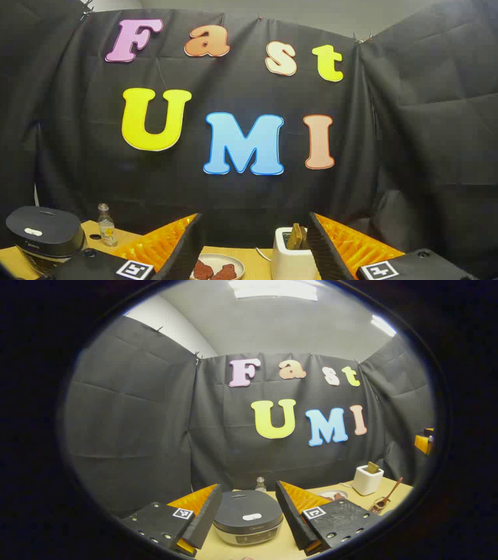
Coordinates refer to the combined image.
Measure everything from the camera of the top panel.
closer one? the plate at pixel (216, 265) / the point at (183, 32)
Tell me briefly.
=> The plate at pixel (216, 265) is closer to the camera.
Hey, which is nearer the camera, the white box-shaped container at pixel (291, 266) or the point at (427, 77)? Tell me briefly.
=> The closer one is the white box-shaped container at pixel (291, 266).
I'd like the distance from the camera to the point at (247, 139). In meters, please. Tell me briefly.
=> 0.968 m or so.
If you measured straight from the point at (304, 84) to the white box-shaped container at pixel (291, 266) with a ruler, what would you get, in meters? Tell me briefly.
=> 0.929 m or so.
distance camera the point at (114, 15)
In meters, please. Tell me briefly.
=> I'd say 0.835 m.
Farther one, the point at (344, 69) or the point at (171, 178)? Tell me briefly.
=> I think the point at (344, 69).
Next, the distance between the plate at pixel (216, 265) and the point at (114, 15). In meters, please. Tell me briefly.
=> 1.477 m or so.
